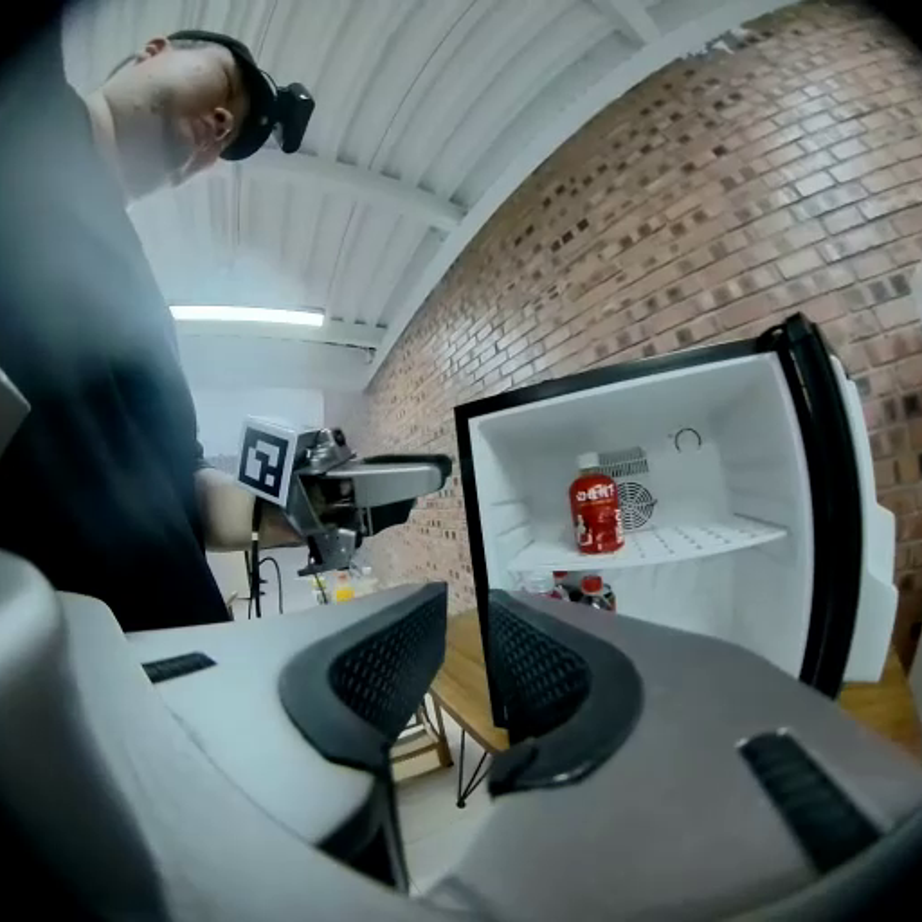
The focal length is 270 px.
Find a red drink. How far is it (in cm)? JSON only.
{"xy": [593, 508], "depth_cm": 35.3}
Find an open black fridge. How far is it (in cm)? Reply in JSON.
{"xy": [663, 389], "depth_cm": 28.4}
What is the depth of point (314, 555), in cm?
23.2
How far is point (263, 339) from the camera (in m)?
2.336
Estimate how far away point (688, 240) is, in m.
0.521
